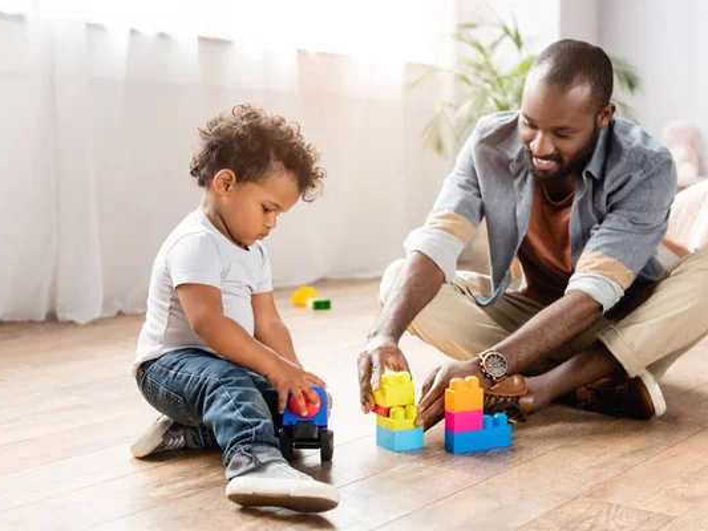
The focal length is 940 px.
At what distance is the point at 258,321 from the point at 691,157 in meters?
3.41

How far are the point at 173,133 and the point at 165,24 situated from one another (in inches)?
14.4

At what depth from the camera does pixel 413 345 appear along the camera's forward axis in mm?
2592

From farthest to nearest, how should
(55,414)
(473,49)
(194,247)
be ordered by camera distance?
(473,49) > (55,414) > (194,247)

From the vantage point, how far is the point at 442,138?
14.4 feet

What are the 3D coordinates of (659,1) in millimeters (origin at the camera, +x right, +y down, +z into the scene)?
(1511, -1304, 4651)

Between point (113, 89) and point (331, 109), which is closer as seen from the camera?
point (113, 89)

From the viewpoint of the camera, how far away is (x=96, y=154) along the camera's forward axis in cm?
301

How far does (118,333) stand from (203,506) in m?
1.53

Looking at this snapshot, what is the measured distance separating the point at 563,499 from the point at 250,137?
29.0 inches

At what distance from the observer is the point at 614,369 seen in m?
1.78

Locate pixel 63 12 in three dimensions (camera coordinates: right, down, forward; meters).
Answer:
(-0.88, -0.77, 2.83)

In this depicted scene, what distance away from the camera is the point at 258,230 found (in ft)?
5.02

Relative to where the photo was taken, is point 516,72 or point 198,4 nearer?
point 198,4

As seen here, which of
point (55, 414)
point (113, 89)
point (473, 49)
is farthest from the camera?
point (473, 49)

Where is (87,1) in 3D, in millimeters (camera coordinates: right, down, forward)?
(-840, -829, 2935)

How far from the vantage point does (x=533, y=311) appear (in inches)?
80.4

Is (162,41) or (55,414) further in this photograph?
(162,41)

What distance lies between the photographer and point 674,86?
464 centimetres

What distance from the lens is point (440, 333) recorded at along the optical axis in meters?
1.99

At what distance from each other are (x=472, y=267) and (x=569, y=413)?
2.75 metres

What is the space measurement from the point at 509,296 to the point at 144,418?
82 centimetres

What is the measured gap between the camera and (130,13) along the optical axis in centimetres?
305
